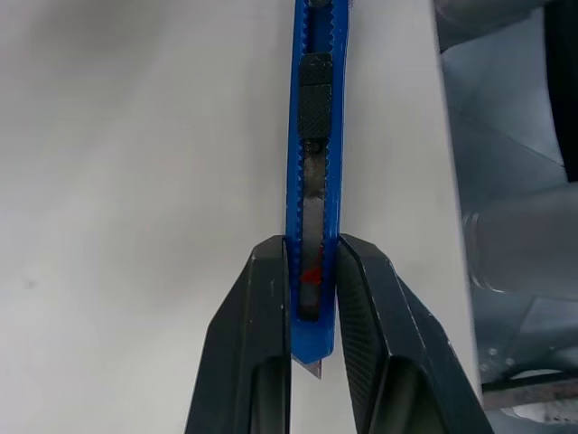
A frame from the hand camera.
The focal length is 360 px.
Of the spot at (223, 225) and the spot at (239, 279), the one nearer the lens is the spot at (239, 279).
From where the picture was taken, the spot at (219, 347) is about 6.1 cm away.
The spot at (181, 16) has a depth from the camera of 10.3 cm.
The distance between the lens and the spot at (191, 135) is 10.1 cm.
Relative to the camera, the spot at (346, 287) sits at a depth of 8.2 cm.
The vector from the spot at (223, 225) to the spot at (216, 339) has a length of 4.1 cm.
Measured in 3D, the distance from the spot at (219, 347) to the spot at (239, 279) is 1.8 cm.
